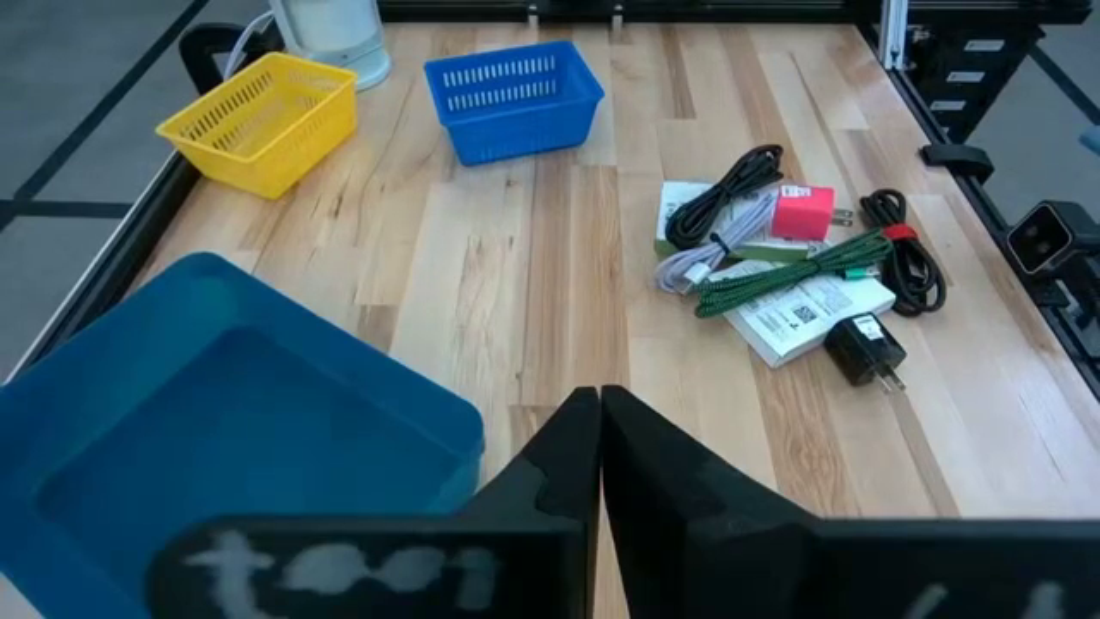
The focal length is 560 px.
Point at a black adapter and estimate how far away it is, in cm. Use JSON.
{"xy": [865, 349], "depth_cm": 36.8}
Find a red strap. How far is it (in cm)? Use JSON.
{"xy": [899, 231], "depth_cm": 44.0}
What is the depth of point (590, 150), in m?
0.551
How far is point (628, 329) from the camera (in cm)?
41.7
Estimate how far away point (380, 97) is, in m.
0.613
